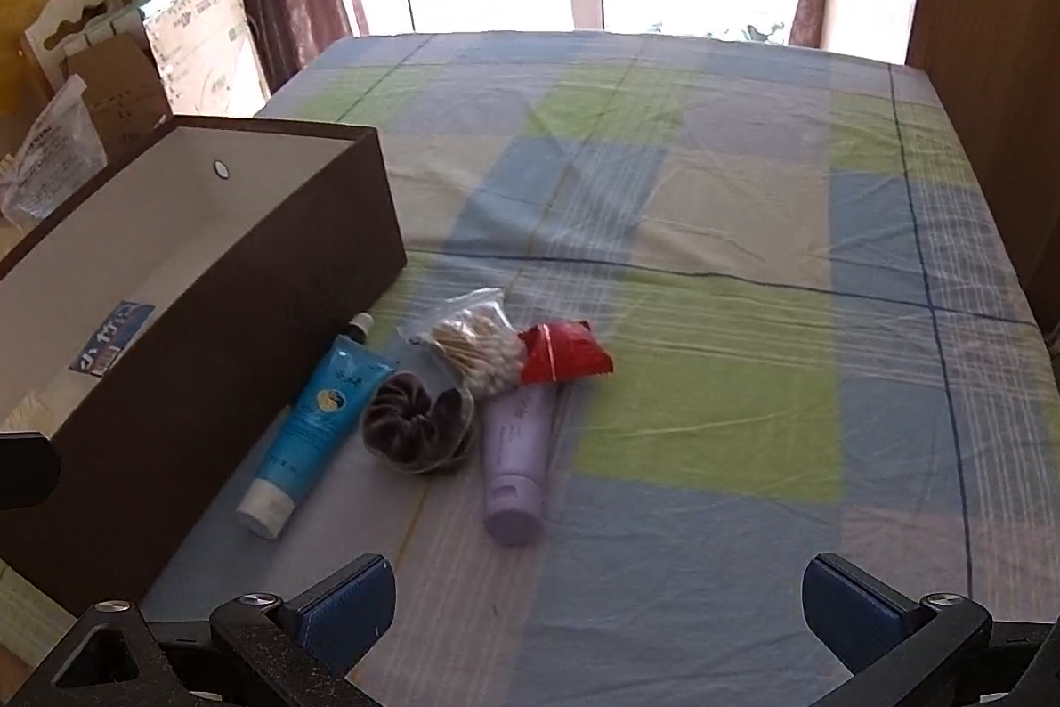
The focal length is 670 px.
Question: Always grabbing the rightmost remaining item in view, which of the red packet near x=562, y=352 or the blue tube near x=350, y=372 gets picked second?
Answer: the blue tube

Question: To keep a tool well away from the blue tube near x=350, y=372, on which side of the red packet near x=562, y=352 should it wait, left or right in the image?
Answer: right

